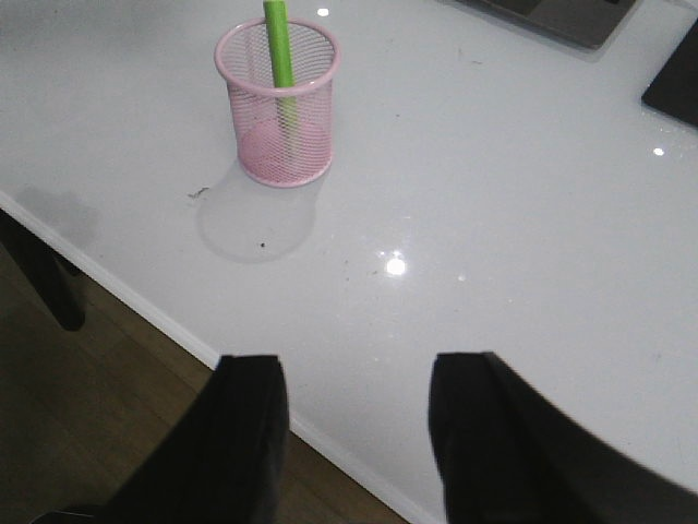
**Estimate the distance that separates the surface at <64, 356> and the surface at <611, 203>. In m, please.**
1.17 m

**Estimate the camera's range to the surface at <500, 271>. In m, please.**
0.40 m

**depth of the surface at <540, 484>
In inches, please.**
3 in

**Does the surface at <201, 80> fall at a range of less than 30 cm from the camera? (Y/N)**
N

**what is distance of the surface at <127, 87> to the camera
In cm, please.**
51 cm

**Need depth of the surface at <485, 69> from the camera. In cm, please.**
54 cm

